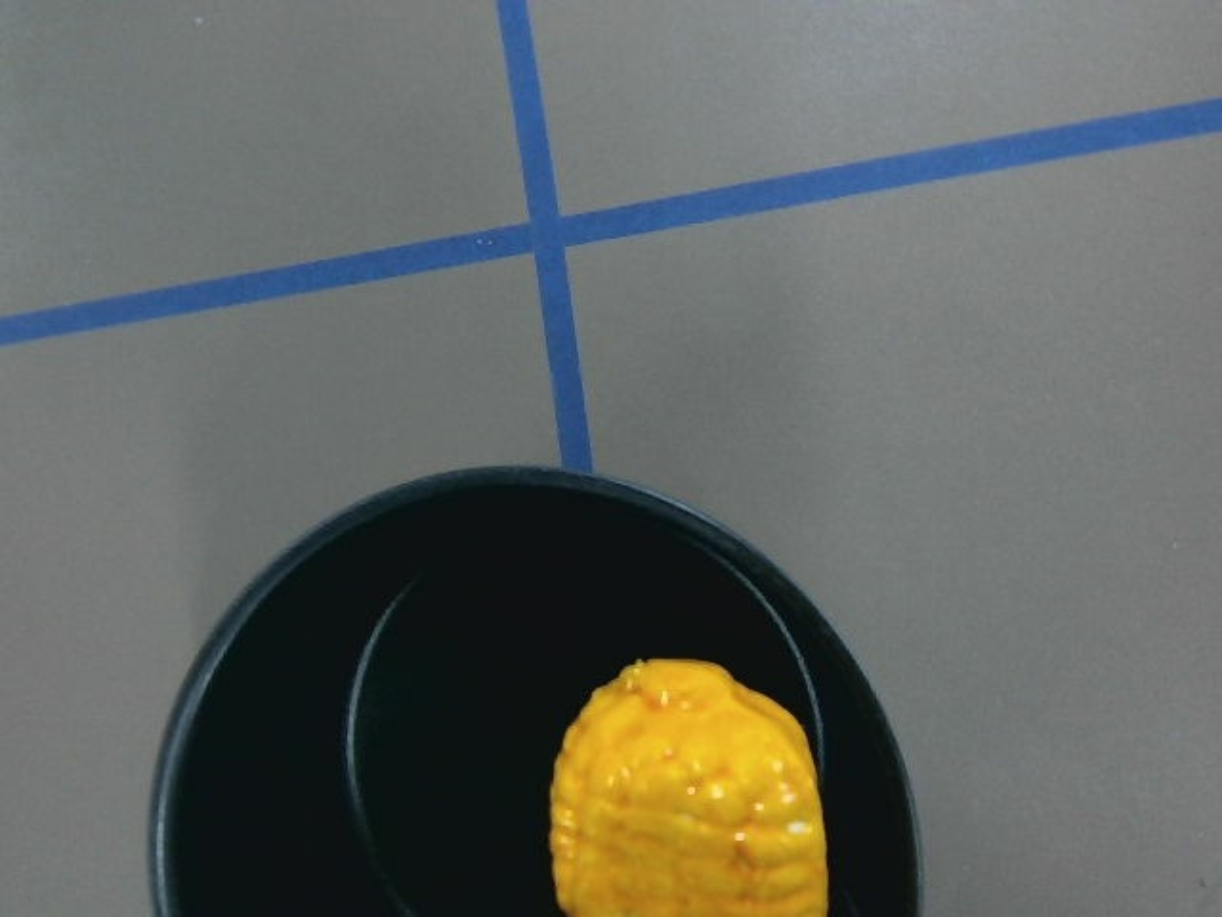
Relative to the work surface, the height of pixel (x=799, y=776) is 105 millimetres.
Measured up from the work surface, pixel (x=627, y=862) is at 110 millimetres.
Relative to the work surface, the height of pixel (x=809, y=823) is 108 millimetres.
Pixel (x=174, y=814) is 91 millimetres above the work surface.
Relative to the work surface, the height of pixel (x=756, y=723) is 102 millimetres.
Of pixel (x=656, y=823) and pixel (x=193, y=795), pixel (x=193, y=795) is lower.
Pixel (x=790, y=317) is 0 millimetres above the work surface.
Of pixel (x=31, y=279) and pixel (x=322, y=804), pixel (x=31, y=279) is lower.
